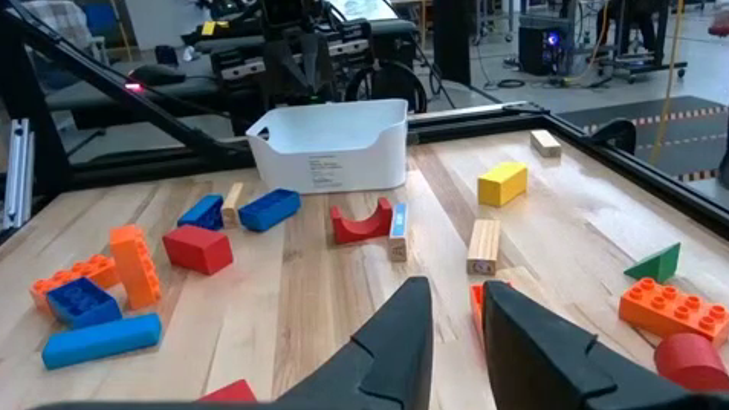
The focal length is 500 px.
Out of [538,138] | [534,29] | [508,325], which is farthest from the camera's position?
[534,29]

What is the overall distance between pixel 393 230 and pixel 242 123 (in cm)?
68.3

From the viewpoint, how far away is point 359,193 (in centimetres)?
60.9

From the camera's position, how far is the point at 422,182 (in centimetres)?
62.0

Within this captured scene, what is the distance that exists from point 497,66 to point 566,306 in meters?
5.154

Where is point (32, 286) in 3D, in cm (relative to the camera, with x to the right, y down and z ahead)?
(-28.4, 7.1, 45.2)

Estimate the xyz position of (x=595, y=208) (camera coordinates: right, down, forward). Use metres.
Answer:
(0.246, 0.004, 0.505)

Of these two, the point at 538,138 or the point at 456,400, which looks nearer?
the point at 456,400

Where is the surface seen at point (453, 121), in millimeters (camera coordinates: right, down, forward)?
(145, -135, 794)

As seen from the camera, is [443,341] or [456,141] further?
[456,141]

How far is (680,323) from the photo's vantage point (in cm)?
30.4

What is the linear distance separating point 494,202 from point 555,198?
0.072 m

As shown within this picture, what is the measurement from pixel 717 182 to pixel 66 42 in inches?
111.38

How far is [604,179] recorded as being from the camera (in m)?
0.567

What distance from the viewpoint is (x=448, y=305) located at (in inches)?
15.19

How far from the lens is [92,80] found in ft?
2.239

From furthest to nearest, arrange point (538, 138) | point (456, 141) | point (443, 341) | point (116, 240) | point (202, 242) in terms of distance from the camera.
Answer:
point (456, 141) → point (538, 138) → point (202, 242) → point (116, 240) → point (443, 341)

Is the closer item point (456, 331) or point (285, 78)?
point (456, 331)

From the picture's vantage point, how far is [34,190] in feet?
2.342

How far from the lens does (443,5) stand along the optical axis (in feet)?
11.561

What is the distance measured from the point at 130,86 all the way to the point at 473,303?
0.581 m

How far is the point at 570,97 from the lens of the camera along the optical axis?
414.0 cm

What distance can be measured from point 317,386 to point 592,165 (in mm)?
629
